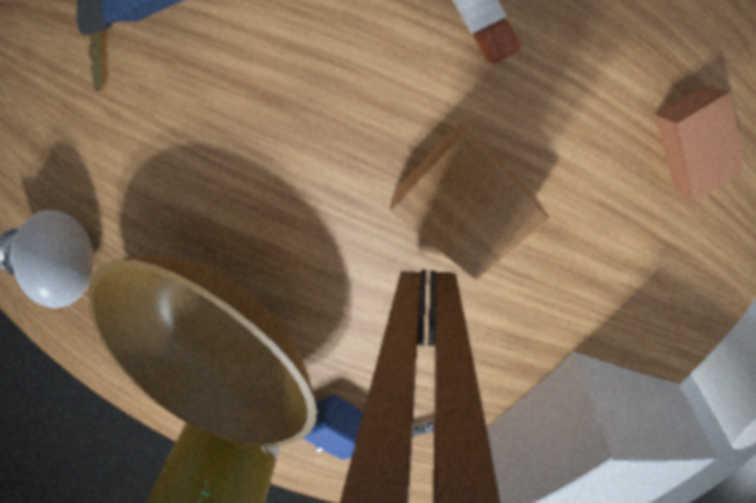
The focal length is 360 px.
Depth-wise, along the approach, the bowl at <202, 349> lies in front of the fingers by 0.5 centimetres.
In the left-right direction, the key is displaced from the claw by 12.1 centimetres to the left.
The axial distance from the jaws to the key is 0.9 centimetres.
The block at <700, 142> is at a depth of 8.7 centimetres.
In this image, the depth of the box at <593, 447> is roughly 9.7 centimetres.
